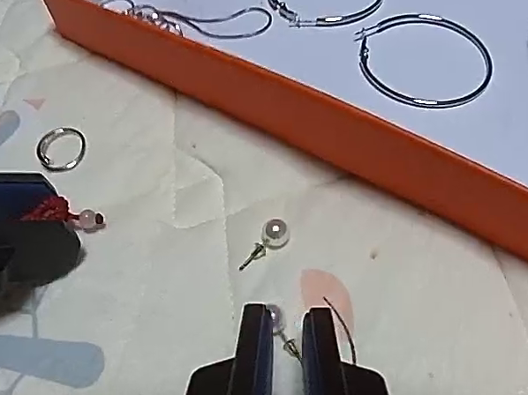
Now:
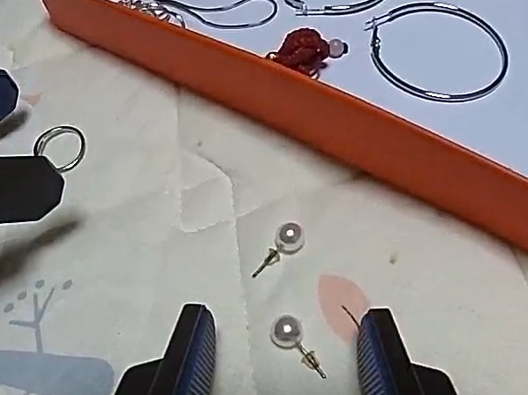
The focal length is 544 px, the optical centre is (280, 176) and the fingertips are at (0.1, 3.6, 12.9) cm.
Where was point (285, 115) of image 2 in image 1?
[277, 120]
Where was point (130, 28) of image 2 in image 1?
[131, 37]
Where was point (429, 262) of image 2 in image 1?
[410, 258]
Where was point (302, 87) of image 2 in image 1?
[293, 94]
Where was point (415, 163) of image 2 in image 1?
[399, 165]
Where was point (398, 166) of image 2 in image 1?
[383, 167]
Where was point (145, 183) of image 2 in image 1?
[140, 184]
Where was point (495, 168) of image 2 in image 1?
[477, 170]
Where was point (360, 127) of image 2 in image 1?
[348, 131]
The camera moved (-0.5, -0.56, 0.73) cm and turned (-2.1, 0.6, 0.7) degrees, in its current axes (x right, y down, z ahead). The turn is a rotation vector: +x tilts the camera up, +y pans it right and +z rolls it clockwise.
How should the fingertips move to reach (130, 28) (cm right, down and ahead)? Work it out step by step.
Same point in image 1: (131, 37)
Lens distortion: too large to triangulate
Depth by eye: about 17.4 cm
Right of the camera: about -5.1 cm
Down from the camera: about -5.0 cm
From the fingertips = (right, down, depth) - fingertips = (-5.1, -5.0, 17.4) - (0.1, 3.6, 12.9) = (-5.2, -8.6, 4.5) cm
Between the fingers? no
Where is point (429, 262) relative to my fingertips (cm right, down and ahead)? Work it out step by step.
Same point in image 1: (410, 258)
Lens distortion: small
Without the rotation = (410, 258) rotated by (2.1, -0.6, -0.7) degrees = (404, 236)
Parallax in y = 236 - 262 = -26 px
Pixels from centre = 236 - 176 = 60 px
Depth = (focal length * move down - pixels from centre * move ahead) / parallax = (544 * (-0.56) - 60 * 0.73) / (-26) = (-304.64 - 43.8) / (-26) = -348.44 / (-26) = 13.4 cm
Right of the camera: about 3.8 cm
Down from the camera: about 2.2 cm
From the fingertips = (right, down, depth) - fingertips = (3.8, 2.2, 13.4) - (0.1, 3.6, 12.9) = (3.7, -1.4, 0.5) cm
Between the fingers? maybe
